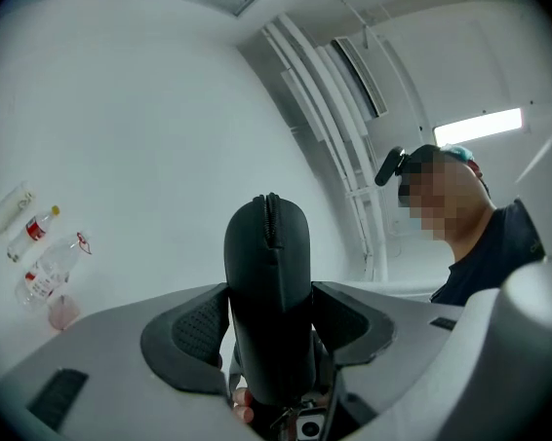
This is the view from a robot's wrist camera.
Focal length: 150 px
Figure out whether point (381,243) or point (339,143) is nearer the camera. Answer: point (339,143)
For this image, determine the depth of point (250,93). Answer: 0.97 metres
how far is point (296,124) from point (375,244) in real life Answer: 1.90 metres
